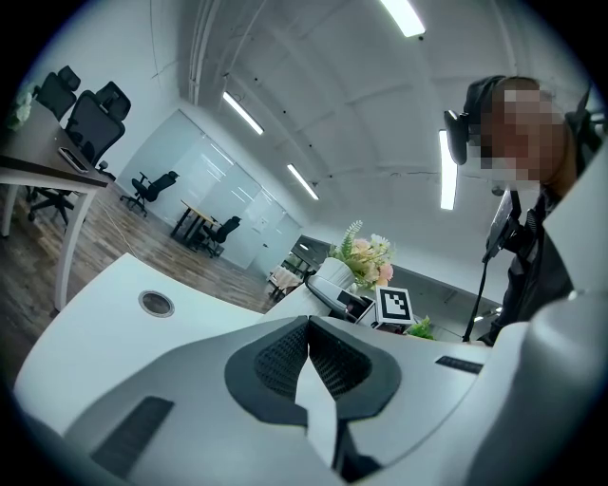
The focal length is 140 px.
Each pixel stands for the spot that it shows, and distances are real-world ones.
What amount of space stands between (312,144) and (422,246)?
3834 mm

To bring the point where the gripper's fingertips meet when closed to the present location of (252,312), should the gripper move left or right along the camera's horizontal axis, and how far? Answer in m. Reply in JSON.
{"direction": "left", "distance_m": 0.184}

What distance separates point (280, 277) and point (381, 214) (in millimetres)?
3283

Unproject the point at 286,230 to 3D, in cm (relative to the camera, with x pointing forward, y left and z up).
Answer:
(515.1, 70.9, 51.0)

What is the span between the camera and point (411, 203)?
311.2 cm

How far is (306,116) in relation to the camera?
2734mm

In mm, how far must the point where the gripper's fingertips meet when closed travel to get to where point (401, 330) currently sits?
194

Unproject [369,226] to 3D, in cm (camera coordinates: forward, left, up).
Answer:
(390.9, -181.4, 51.3)

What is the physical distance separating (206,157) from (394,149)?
4550 millimetres

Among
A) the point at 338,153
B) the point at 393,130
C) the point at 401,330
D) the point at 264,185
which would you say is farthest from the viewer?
the point at 264,185

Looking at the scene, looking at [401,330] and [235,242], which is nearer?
[401,330]

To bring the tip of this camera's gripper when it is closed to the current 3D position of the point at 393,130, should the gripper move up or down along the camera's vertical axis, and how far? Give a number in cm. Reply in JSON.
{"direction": "up", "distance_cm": 215.7}

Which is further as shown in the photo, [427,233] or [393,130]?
[427,233]

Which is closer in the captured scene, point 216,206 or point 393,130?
point 393,130

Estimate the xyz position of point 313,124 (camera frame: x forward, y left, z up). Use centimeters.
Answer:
(288.3, -17.1, 290.3)

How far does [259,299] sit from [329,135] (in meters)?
4.10

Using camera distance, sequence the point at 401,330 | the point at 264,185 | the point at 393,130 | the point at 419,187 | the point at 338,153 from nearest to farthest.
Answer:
the point at 401,330, the point at 393,130, the point at 419,187, the point at 338,153, the point at 264,185

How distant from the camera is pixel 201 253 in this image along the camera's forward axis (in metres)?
2.93

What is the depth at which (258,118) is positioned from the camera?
3146mm

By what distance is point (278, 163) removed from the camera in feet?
14.29

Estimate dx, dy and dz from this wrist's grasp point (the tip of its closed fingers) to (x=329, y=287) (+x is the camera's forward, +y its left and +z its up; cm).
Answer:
(12.3, -3.1, -1.9)

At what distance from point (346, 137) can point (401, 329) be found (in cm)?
368.5

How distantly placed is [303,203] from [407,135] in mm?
3958

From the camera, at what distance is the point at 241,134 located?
342.3cm

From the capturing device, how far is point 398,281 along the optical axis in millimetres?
5096

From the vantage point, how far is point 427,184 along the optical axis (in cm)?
238.4

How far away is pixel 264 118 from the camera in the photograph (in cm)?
308.3
